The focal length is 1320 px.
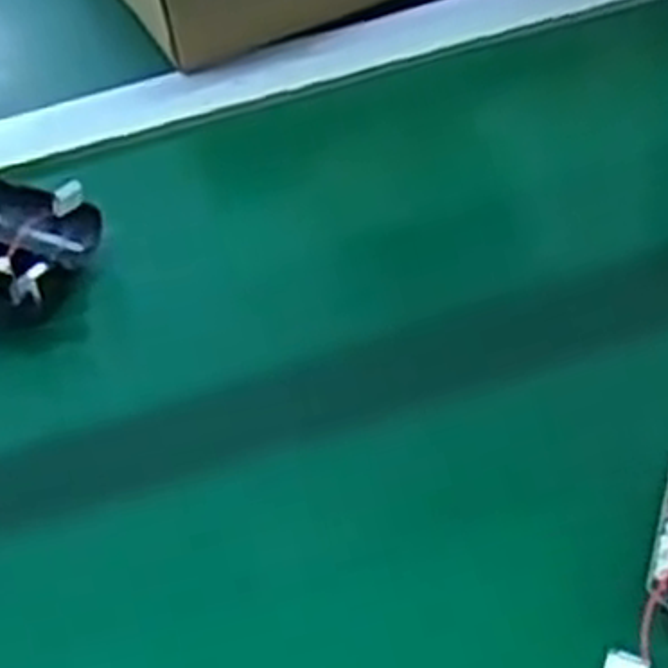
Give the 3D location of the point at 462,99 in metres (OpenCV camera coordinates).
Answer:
(0.082, -0.148, 0.846)

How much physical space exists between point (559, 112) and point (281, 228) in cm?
20.4

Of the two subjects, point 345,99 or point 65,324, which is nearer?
point 65,324

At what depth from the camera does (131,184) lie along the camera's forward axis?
668 mm

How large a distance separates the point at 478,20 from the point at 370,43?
58 mm

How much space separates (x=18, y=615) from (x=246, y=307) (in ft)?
0.810

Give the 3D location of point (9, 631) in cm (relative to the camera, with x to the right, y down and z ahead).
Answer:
(-20.8, 19.1, 84.3)

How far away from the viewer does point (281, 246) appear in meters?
0.839

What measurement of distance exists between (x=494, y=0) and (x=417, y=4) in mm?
41

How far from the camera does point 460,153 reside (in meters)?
0.875

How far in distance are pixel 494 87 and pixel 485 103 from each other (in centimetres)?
1.2

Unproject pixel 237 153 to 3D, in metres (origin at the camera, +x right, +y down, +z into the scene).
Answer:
(-0.053, -0.099, 0.736)

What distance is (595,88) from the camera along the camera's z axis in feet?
2.846

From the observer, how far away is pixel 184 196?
70.9cm

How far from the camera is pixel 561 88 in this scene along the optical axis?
87.0cm

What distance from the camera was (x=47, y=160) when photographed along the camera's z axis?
0.632m

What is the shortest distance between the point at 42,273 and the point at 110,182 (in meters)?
0.126

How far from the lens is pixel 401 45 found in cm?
68.1

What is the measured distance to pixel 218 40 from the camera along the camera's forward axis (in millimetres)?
683
